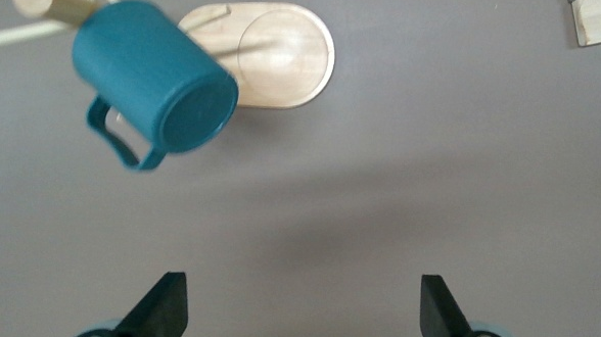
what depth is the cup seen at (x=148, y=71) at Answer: 26.1 centimetres
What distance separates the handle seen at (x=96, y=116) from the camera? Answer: 30.7 centimetres
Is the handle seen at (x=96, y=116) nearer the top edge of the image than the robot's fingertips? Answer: yes
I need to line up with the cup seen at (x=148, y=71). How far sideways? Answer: 11.0 centimetres to the left
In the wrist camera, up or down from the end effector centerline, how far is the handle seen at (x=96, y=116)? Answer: 6.1 centimetres up
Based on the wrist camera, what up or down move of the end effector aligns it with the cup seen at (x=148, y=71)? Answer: 9.3 centimetres up
